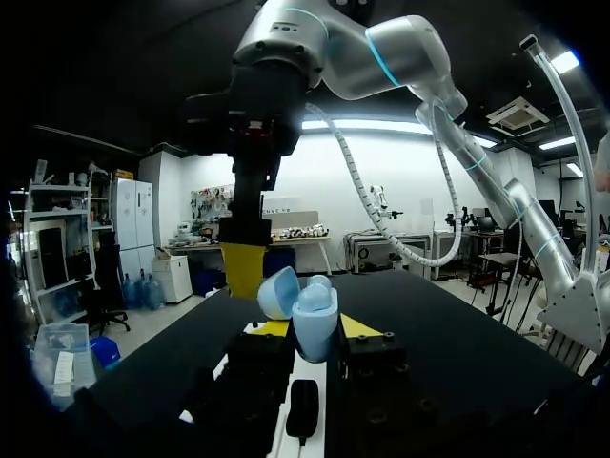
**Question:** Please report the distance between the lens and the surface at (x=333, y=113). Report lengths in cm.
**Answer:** 266.2

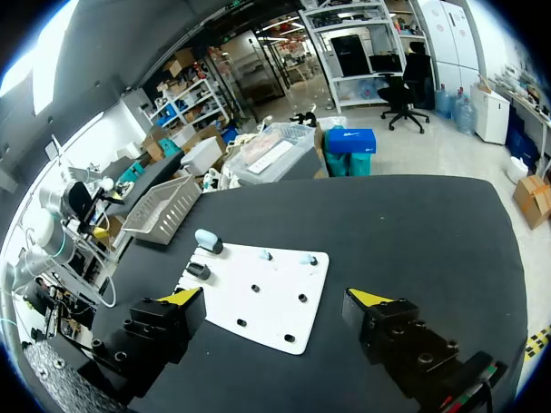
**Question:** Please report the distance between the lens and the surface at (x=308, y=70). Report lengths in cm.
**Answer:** 411.7

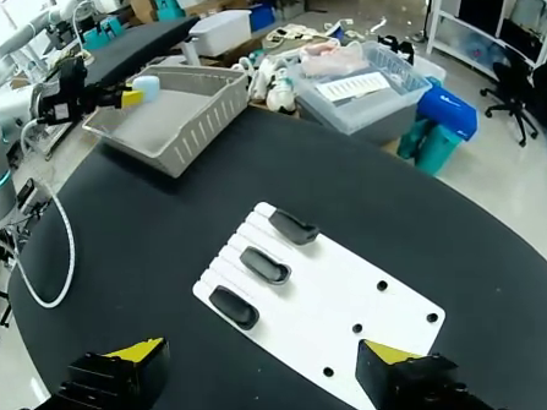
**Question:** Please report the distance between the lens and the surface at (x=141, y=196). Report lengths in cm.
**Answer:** 42.3

